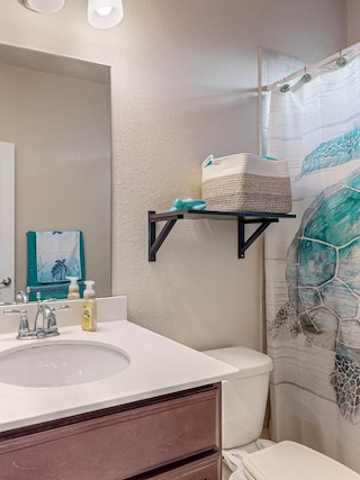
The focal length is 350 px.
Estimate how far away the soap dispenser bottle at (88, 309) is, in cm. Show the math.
Opposite edges: (89, 280), (88, 331)
True size ≈ 18.3 cm
Apparent size = √((89 - 88)² + (331 - 280)²) = 51 px
Distance from the camera = focal length × true size / apparent size = 350 × 18.3 / 51 = 125.6 cm
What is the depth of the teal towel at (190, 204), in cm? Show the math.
Opposite edges: (170, 207), (206, 206)
True size ≈ 13.8 cm
Apparent size = √((206 - 170)² + (207 - 206)²) = 36 px
Distance from the camera = focal length × true size / apparent size = 350 × 13.8 / 36 = 134.2 cm
